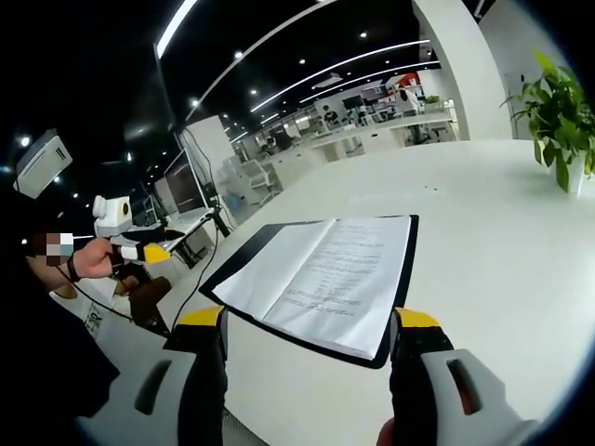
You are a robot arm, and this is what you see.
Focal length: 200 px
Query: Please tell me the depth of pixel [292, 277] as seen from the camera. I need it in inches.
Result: Somewhere near 14.1 inches.
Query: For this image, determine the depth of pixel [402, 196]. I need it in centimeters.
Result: 47.1 centimeters or so.
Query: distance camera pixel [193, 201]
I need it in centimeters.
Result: About 66.9 centimeters.
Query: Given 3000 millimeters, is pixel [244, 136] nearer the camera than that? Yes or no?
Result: no
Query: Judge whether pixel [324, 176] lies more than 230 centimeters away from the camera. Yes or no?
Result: no
